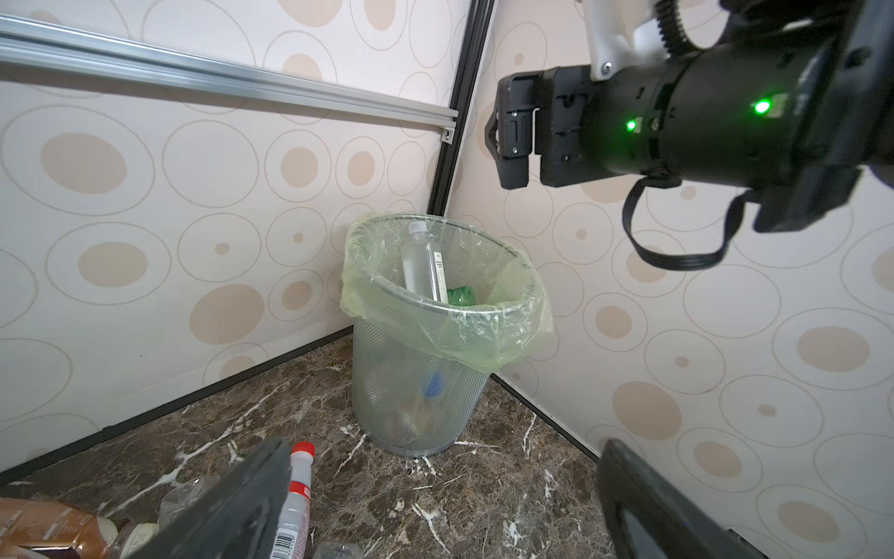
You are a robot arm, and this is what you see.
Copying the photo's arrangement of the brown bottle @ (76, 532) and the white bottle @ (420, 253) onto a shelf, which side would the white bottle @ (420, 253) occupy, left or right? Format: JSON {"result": "right"}
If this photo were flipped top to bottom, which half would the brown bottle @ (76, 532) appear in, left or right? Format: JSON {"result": "left"}
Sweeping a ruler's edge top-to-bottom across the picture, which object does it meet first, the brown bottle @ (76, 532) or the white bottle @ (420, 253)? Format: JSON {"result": "the white bottle"}
